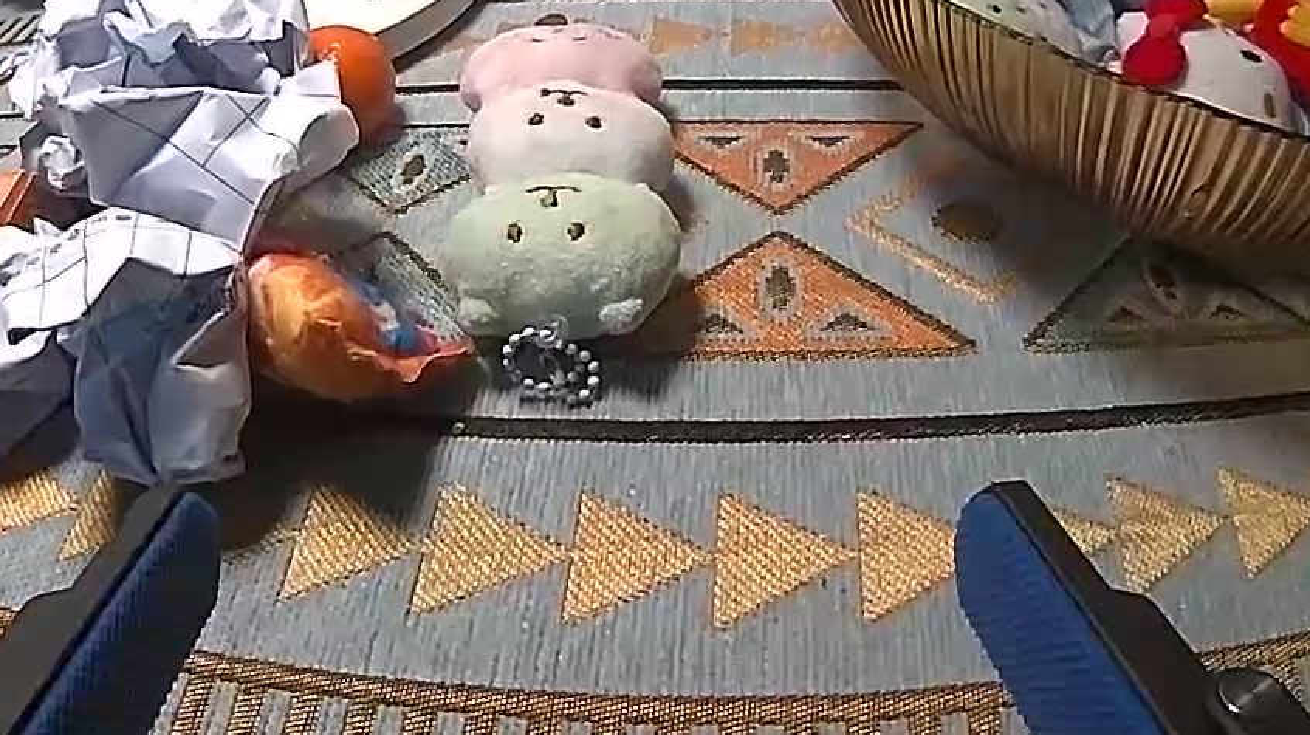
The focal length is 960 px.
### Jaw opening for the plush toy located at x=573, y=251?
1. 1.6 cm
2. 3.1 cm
2

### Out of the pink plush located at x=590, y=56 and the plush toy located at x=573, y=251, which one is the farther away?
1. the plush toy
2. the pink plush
2

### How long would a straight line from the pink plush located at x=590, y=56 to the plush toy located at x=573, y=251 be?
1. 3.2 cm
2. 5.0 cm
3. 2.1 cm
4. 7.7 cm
4

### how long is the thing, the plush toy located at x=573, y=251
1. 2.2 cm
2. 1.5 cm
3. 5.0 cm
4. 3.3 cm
3

